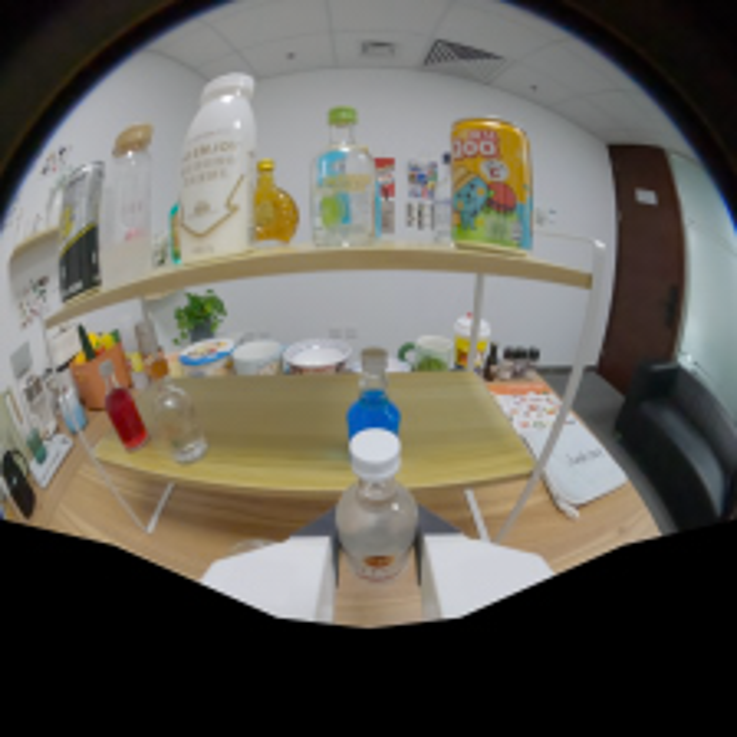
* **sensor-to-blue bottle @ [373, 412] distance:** 20.1 cm.
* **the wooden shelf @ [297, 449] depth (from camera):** 24.9 cm.
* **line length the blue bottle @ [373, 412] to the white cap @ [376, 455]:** 11.9 cm.
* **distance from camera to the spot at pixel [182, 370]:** 57.5 cm.
